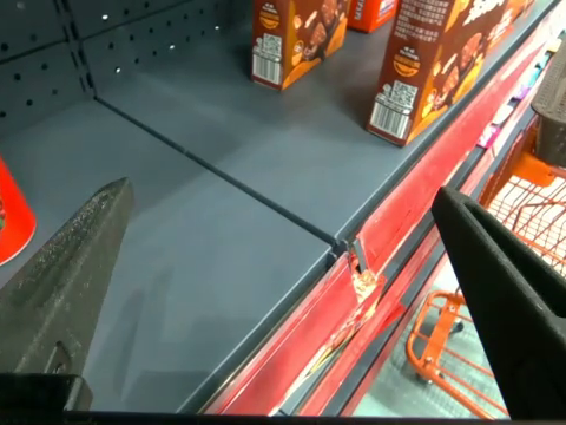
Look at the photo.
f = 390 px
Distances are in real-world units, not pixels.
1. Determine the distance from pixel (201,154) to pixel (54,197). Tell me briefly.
Roughly 117 millimetres in a straight line.
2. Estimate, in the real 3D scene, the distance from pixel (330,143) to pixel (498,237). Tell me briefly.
roughly 257 millimetres
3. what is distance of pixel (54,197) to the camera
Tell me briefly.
Maybe 276 millimetres.
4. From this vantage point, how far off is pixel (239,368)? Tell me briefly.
207 millimetres, roughly.
